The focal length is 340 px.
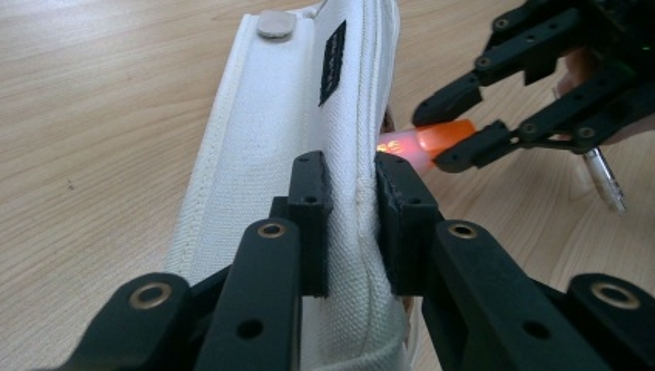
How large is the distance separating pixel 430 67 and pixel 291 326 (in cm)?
29.8

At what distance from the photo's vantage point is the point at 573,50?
0.173 m

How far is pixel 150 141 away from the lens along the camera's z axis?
7.40 inches

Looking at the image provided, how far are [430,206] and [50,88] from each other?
0.720 feet

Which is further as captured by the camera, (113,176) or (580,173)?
(580,173)

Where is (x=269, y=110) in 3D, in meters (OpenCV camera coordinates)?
(-0.036, -0.047, 0.207)

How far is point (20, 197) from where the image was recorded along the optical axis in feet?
0.510

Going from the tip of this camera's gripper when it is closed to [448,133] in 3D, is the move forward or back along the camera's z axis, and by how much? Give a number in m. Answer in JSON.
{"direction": "forward", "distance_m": 0.071}

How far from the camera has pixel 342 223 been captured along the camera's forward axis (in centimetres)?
9.5

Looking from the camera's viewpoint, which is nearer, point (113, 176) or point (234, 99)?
point (113, 176)

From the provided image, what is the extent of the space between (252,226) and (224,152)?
0.123m

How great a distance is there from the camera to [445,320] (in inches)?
2.83

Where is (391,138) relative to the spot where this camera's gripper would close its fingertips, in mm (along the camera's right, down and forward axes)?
(25, -28, 74)

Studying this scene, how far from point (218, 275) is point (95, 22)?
23.6 centimetres

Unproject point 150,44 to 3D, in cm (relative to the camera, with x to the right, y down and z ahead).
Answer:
(-12.0, -9.6, 22.5)

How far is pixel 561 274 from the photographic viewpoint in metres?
0.220

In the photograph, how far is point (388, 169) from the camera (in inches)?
3.93

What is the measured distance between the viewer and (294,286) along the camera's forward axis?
0.197ft

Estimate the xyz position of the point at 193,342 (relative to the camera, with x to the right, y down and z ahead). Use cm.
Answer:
(-2.4, 2.8, 6.1)

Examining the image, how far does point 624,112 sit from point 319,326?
0.152 m

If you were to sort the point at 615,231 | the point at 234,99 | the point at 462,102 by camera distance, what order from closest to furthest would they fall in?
the point at 462,102
the point at 234,99
the point at 615,231

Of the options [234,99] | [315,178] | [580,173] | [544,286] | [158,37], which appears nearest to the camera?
[544,286]

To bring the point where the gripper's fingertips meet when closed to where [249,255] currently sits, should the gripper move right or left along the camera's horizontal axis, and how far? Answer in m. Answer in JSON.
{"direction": "left", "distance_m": 0.026}

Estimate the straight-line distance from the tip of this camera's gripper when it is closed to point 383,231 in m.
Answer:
0.022

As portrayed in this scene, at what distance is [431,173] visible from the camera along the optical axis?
23.5 centimetres

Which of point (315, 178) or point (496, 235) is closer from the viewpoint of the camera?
point (315, 178)
